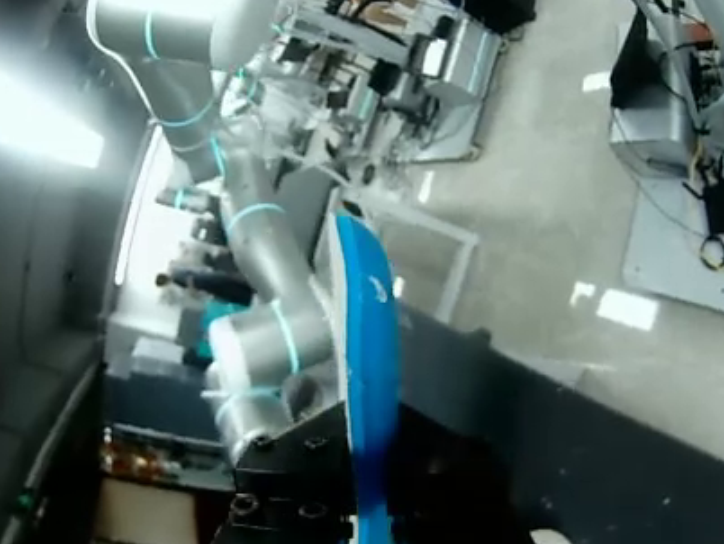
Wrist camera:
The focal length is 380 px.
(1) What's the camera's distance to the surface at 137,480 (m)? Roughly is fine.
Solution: 2.97 m
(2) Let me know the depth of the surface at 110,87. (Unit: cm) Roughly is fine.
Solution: 309 cm
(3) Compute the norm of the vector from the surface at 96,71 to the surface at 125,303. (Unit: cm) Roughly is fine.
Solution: 273 cm
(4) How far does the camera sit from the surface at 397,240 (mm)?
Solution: 2245 mm
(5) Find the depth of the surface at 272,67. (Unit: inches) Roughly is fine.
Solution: 124 in
